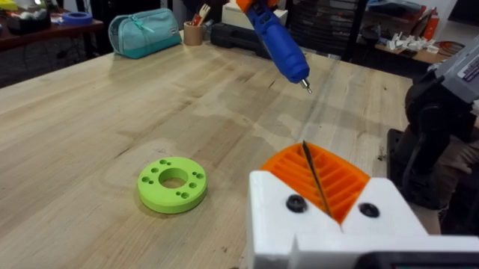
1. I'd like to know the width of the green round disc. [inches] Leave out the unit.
3.4
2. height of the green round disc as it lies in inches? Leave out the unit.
0.8
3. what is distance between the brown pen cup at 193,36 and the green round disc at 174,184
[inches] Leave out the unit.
24.1
